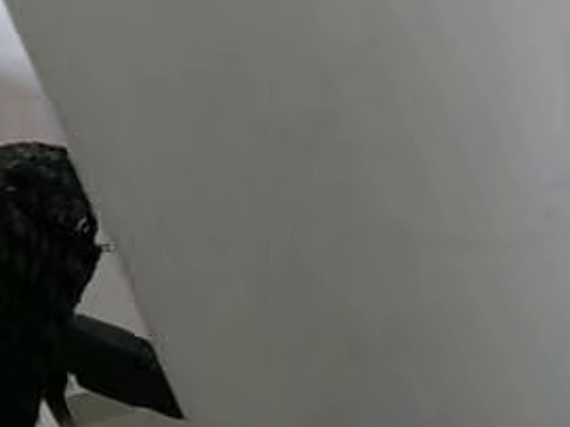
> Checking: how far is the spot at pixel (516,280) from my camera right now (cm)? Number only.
5.5
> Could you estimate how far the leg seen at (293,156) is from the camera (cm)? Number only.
4.9
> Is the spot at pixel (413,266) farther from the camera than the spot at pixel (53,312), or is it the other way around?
spot at pixel (53,312)
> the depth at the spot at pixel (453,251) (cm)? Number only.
5.2
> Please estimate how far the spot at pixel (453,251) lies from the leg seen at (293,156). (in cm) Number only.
1.2
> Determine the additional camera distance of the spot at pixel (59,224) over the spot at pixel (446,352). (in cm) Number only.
3.7
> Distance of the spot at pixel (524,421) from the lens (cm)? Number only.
5.8
